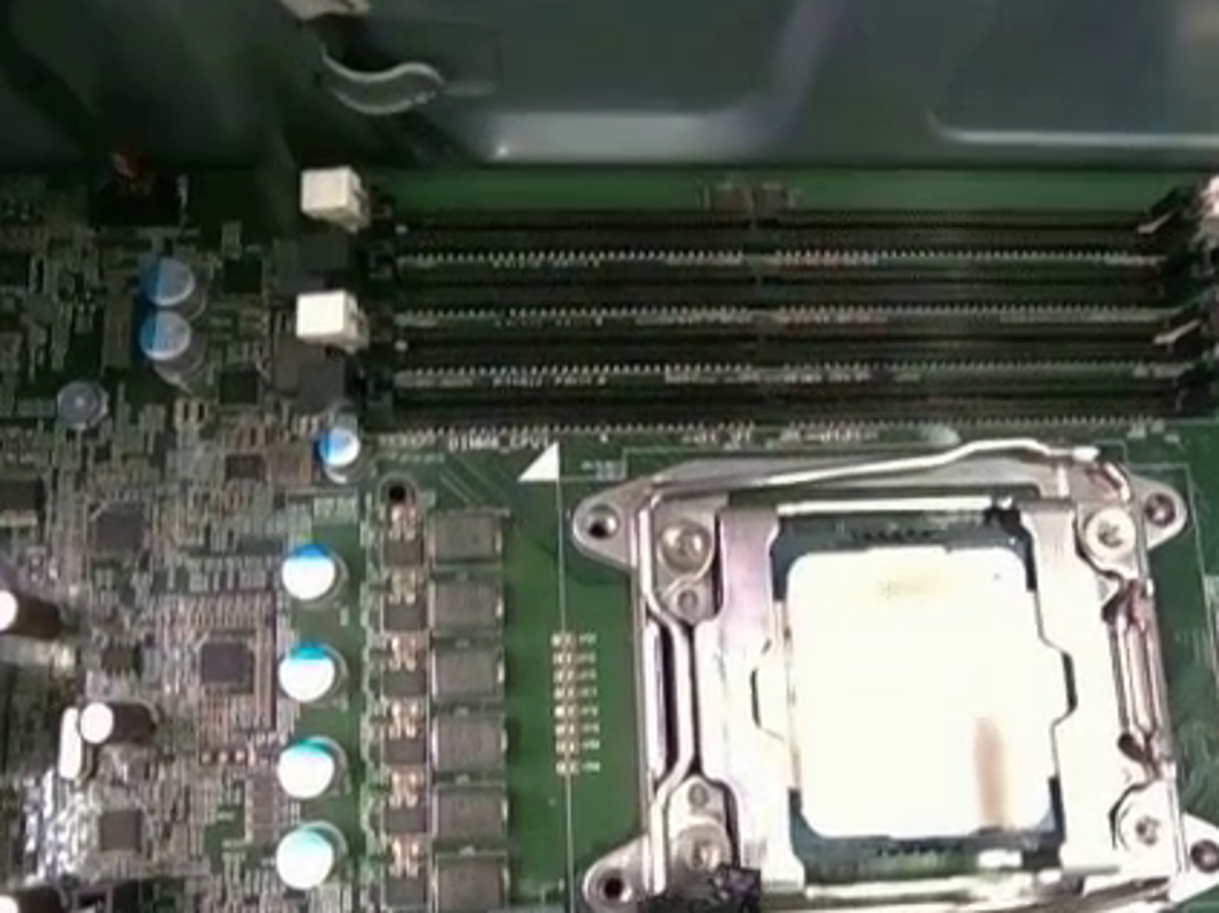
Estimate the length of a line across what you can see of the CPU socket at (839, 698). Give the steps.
Real size ≈ 8.4 cm
Edges: (641, 711), (1161, 677)
Size in the image = √((1161 − 641)² + (711 − 677)²) = 521 px
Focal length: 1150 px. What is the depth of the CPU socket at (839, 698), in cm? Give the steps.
Distance = focal length × real size / size in the image = 1150 × 8.4 / 521 = 18.5 cm
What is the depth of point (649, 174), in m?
0.20
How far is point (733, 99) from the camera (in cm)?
18.7
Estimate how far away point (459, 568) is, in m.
0.18
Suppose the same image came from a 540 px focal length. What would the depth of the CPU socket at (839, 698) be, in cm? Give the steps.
Distance = focal length × real size / size in the image = 540 × 8.4 / 521 = 8.7 cm
